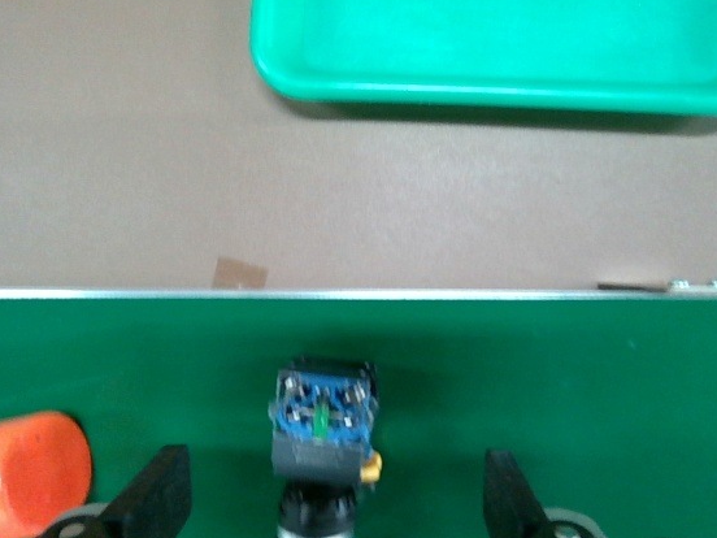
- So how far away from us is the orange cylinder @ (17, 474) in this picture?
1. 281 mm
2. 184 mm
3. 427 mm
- 2. 184 mm
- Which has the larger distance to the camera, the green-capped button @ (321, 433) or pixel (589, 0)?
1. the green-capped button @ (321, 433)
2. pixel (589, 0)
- 2. pixel (589, 0)
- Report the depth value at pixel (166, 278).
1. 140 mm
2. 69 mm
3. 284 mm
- 3. 284 mm
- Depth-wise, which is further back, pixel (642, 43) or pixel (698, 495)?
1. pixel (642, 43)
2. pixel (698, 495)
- 1. pixel (642, 43)
